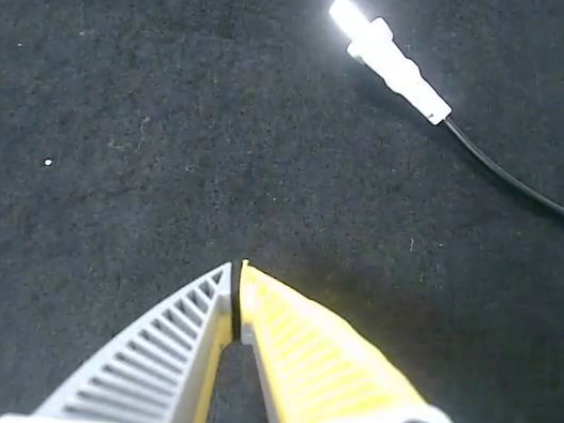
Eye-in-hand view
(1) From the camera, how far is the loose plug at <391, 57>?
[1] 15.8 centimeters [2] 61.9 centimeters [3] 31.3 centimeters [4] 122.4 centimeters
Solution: 1
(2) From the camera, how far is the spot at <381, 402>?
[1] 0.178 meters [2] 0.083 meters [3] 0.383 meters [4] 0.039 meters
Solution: 2
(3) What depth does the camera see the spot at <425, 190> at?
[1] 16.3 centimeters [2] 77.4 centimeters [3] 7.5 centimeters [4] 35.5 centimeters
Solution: 1
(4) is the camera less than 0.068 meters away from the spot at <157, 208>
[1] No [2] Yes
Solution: 1
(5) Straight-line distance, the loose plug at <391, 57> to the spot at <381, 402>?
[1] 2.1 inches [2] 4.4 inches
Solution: 2
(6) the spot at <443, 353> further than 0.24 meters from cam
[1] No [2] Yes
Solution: 1
